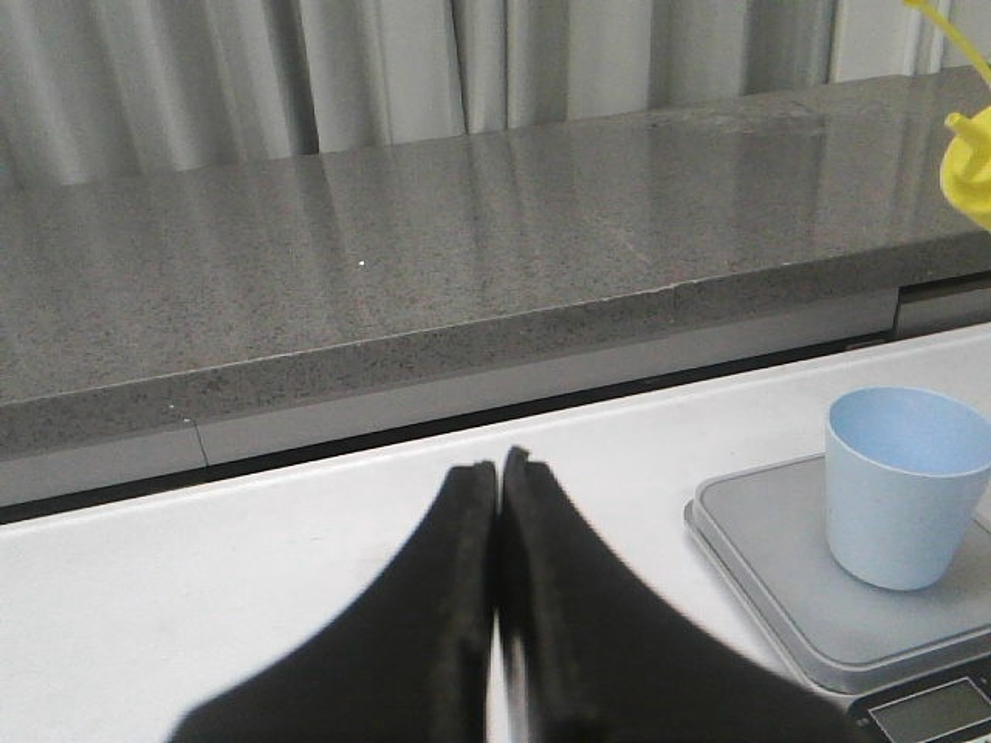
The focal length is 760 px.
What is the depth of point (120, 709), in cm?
40.5
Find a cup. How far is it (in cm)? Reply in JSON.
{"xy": [906, 448], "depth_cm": 39.9}
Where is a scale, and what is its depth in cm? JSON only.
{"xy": [903, 653], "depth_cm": 35.8}
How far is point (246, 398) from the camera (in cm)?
55.0
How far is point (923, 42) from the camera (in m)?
1.22
